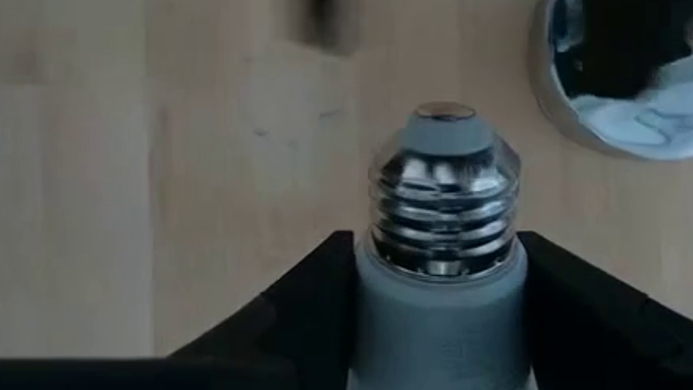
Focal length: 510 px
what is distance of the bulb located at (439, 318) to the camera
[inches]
3.3 in.
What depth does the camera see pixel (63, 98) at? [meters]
0.215 m.
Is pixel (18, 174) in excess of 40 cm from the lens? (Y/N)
N.
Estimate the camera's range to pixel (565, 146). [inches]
8.3 in.
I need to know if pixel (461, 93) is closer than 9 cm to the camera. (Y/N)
N.
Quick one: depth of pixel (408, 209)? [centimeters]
8.4 cm.
